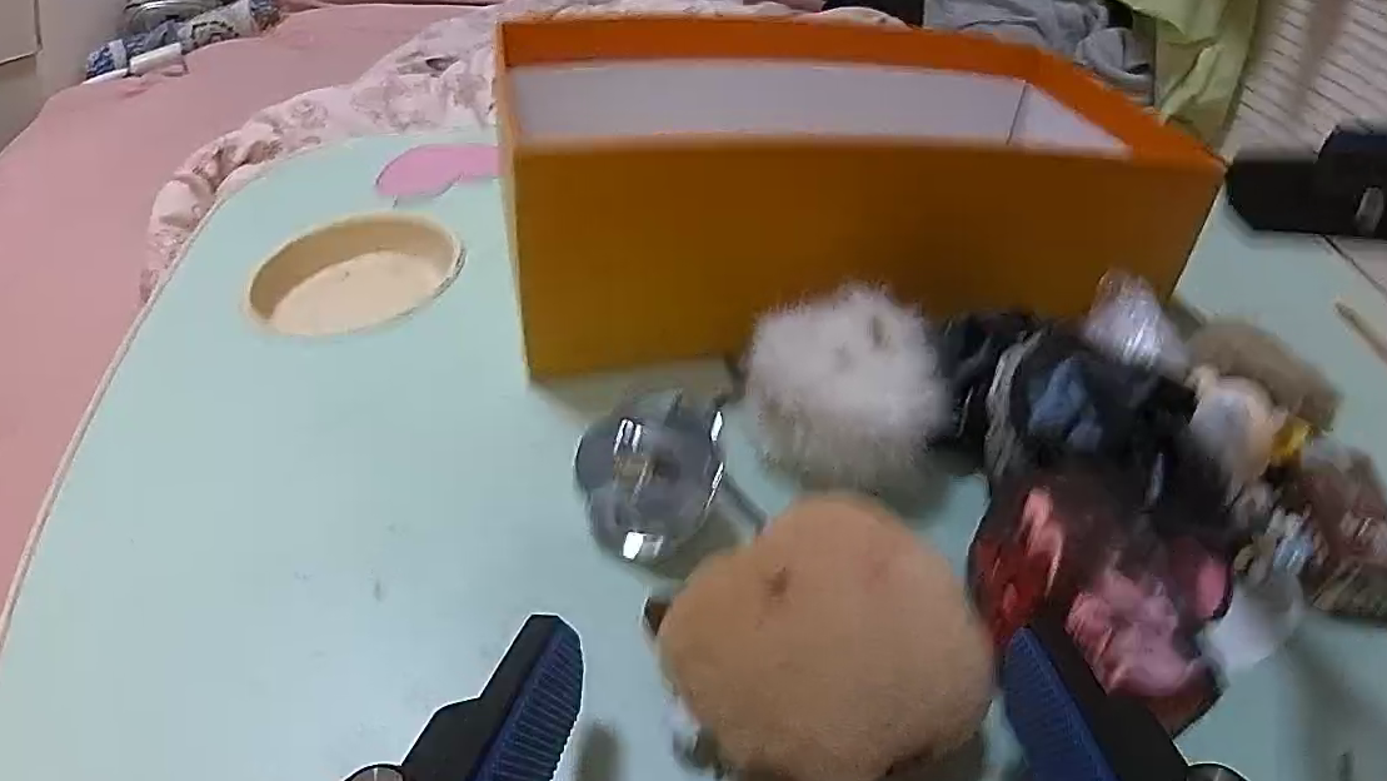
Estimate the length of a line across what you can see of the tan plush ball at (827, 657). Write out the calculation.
Real size: about 5.1 cm
Opposite edges: (702, 739), (955, 574)
Size in pixels = sqrt((955 - 702)^2 + (739 - 574)^2) = 302 px
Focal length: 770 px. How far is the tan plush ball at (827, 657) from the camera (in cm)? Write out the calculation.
Distance = focal length * real size / size in pixels = 770 * 5.1 / 302 = 13.0 cm
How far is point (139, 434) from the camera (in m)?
0.16
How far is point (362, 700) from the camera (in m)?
0.12
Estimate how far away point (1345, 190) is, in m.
0.11
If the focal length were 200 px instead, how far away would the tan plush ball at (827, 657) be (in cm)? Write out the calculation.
Distance = focal length * real size / size in pixels = 200 * 5.1 / 302 = 3.4 cm
